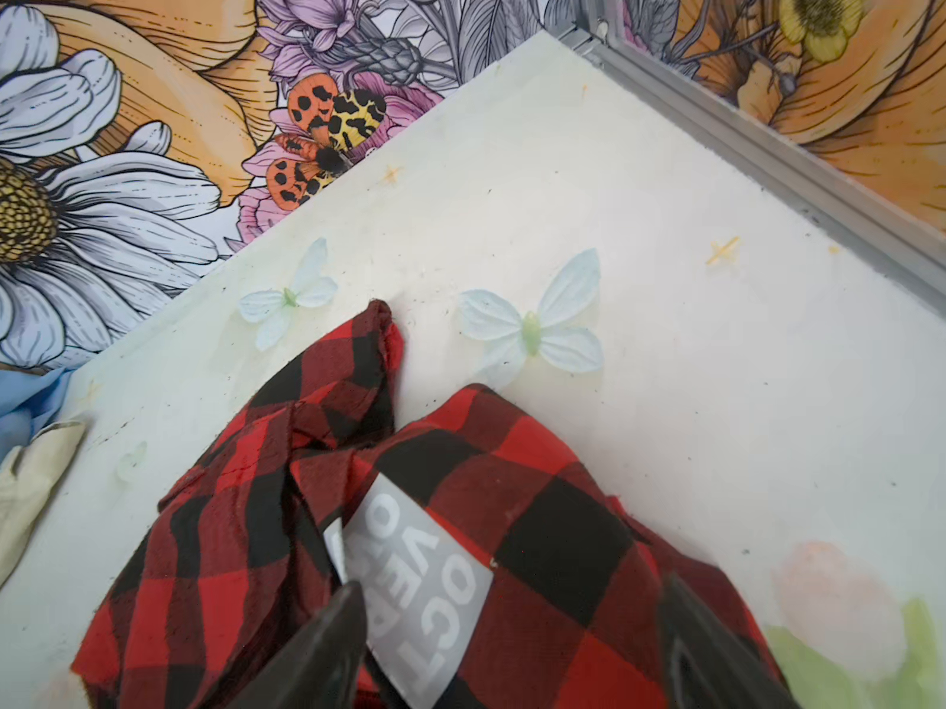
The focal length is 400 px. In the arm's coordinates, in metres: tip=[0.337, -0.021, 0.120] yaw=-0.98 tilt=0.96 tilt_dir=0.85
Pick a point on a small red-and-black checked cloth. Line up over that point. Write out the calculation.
Small red-and-black checked cloth: pixel (228, 577)
Spot straight below the gripper: (550, 594)
Error right in the picture: about -0.166 m
Error up in the picture: about 0.007 m
Picture right, in the arm's axes = (cos(yaw), sin(yaw)) = (cos(-0.98), sin(-0.98)) = (0.557, -0.830)
Picture up, in the arm's axes = (-sin(yaw), cos(yaw)) = (0.830, 0.557)
Move = error right * picture right + error up * picture up = -0.166 * (0.557, -0.830) + 0.007 * (0.830, 0.557) = (-0.087, 0.142) m
Target = tip + move = (0.337, -0.021) + (-0.087, 0.142) = (0.250, 0.121) m
Length of the move = sqrt((-0.087)^2 + 0.142^2) = 0.167 m
Lined up already (within 0.02 m)? 0.167 >= 0.02, so no
